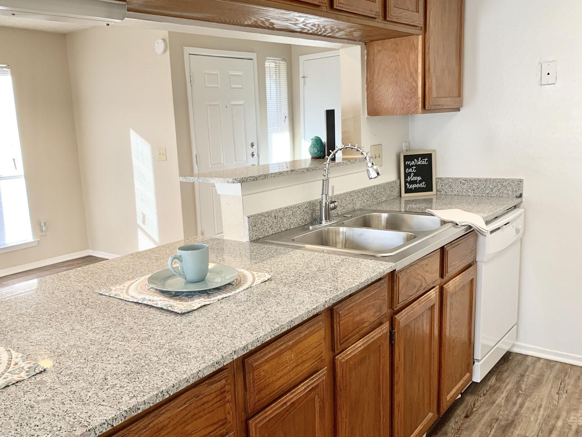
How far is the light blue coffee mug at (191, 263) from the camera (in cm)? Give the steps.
Edge pixels: (168, 263), (209, 263)
True size ≈ 11.0 cm
Apparent size = 209 - 168 = 41 px
Focal length ≈ 500 px
Depth = focal length * true size / apparent size = 500 * 11.0 / 41 = 134.1 cm
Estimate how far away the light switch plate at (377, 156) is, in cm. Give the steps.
Edge pixels: (379, 143), (379, 166)
True size ≈ 12.2 cm
Apparent size = 166 - 143 = 23 px
Depth = focal length * true size / apparent size = 500 * 12.2 / 23 = 265.2 cm
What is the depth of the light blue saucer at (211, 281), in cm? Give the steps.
Edge pixels: (147, 284), (238, 273)
True size ≈ 25.1 cm
Apparent size = sqrt((238 - 147)^2 + (284 - 273)^2) = 92 px
Depth = focal length * true size / apparent size = 500 * 25.1 / 92 = 136.4 cm
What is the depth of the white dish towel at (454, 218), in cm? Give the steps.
Edge pixels: (427, 209), (488, 232)
True size ≈ 28.3 cm
Apparent size = sqrt((488 - 427)^2 + (232 - 209)^2) = 65 px
Depth = focal length * true size / apparent size = 500 * 28.3 / 65 = 217.7 cm
